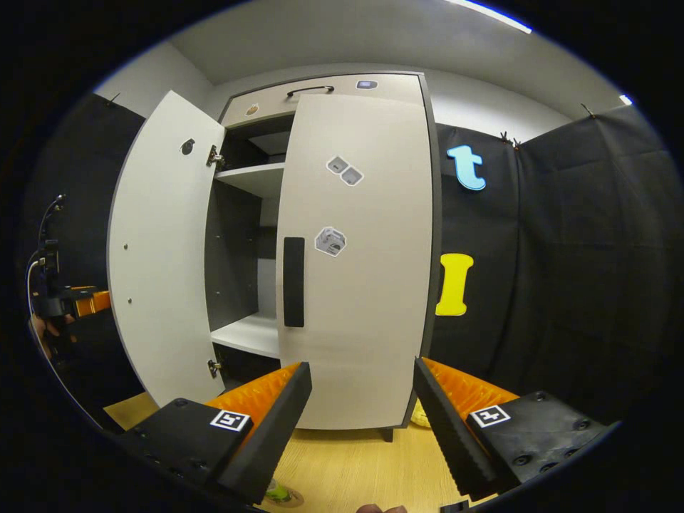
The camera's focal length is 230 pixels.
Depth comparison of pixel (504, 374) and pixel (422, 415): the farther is pixel (504, 374).
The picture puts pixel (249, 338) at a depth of 491 mm.
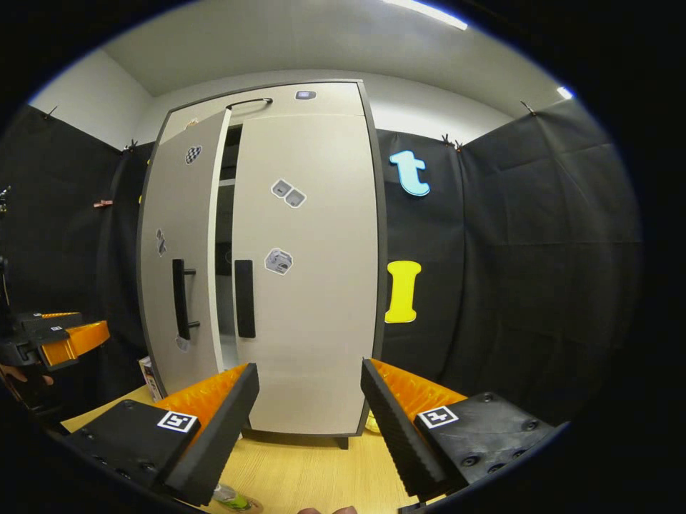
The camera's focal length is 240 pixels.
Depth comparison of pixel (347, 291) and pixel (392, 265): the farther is pixel (392, 265).
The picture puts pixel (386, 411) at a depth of 86 mm.
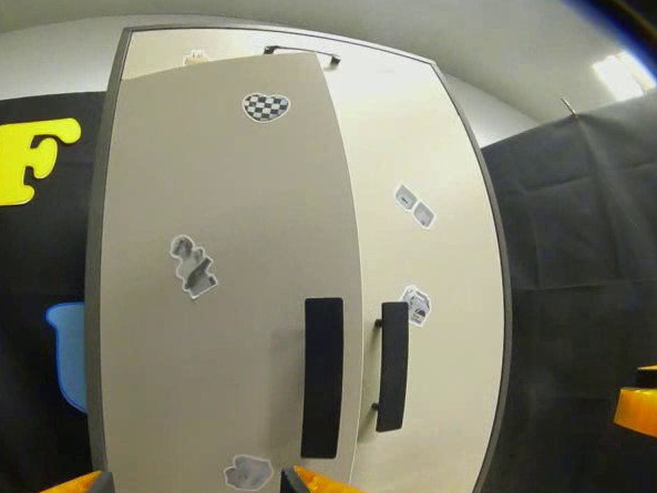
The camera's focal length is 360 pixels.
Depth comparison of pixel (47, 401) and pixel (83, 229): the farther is pixel (83, 229).
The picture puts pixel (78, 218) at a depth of 746 mm.
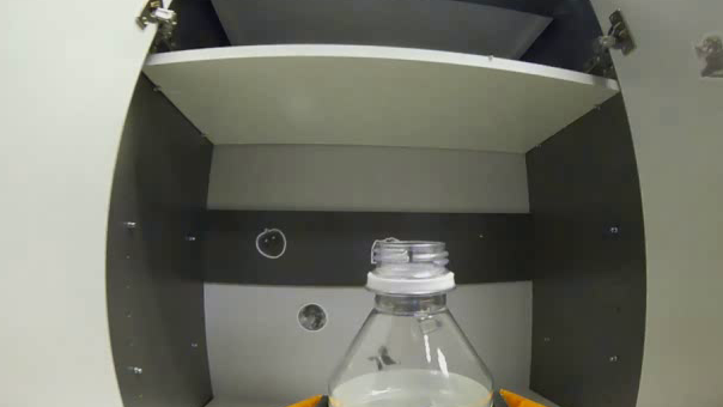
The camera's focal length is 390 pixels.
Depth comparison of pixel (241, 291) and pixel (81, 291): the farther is pixel (241, 291).
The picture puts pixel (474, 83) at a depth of 374 mm.
